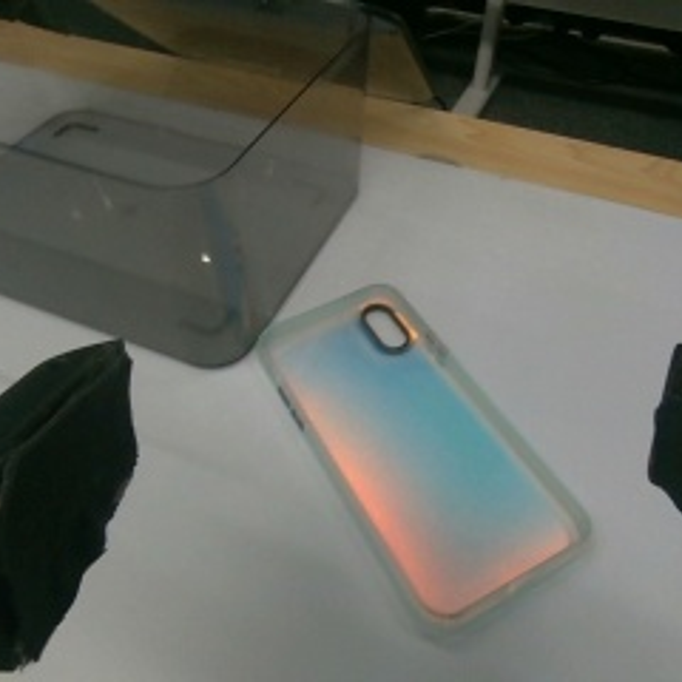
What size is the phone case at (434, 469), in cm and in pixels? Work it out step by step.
Physical size ~ 14.7 cm
Endpoints: (322, 305), (515, 586)
Size in pixels = sqrt((515 - 322)**2 + (586 - 305)**2) = 341 px
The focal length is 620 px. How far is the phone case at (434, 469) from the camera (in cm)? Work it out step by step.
Depth = focal length * physical size / size in pixels = 620 * 14.7 / 341 = 26.7 cm
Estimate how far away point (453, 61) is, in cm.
177.2
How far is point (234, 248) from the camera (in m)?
0.23
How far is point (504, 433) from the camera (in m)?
0.25
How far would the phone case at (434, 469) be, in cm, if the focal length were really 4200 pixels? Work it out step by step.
Depth = focal length * physical size / size in pixels = 4200 * 14.7 / 341 = 181.1 cm
